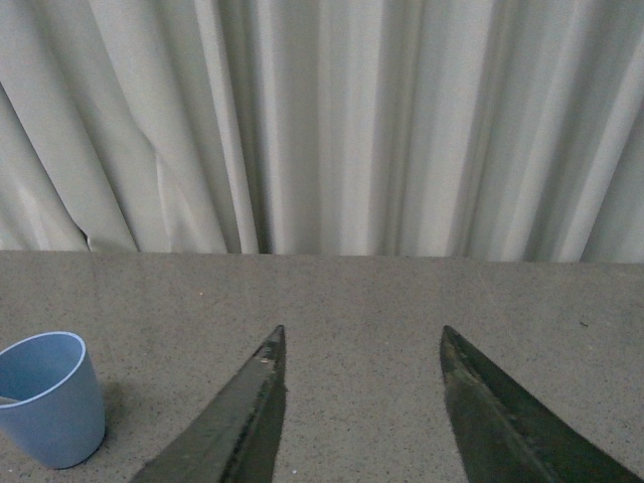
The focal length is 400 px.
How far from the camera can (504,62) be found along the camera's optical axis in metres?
0.560

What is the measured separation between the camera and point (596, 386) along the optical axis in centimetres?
43.3

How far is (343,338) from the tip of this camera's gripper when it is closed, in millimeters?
411

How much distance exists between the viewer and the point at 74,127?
0.558m

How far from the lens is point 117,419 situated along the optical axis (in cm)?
39.9

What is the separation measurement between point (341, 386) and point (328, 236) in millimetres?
333

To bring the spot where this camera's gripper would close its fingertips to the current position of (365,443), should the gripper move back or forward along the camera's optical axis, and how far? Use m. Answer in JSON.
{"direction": "forward", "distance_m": 0.277}

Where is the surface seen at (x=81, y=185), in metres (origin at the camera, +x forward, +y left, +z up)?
(0.599, 0.364, 0.091)

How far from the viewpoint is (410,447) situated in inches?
14.68

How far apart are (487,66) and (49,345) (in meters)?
0.589

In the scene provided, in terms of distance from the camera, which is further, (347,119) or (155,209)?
(155,209)

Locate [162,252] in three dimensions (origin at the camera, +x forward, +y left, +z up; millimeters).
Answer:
(695, 278, -10)

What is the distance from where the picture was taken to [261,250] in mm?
722

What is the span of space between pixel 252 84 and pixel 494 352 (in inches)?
18.99

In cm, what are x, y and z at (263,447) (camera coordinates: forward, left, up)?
(7.7, 1.1, -3.9)

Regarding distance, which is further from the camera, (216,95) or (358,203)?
(358,203)

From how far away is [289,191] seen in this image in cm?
63.8

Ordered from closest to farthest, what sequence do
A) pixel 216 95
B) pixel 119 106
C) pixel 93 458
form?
1. pixel 93 458
2. pixel 216 95
3. pixel 119 106

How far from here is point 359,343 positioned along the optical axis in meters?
0.493

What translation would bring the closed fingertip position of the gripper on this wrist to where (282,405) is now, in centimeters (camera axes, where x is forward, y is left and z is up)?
(-0.7, 1.7, -1.5)

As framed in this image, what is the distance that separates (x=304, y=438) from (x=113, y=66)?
0.502 meters

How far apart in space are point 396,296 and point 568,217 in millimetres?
326

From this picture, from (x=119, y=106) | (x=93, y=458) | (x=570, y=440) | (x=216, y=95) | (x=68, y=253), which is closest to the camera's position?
(x=570, y=440)

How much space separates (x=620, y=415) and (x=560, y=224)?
35.1 centimetres

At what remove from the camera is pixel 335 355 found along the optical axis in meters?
0.474

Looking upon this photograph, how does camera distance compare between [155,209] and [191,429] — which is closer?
[191,429]

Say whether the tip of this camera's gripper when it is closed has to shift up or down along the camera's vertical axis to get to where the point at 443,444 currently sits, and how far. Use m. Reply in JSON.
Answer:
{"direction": "down", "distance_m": 0.165}
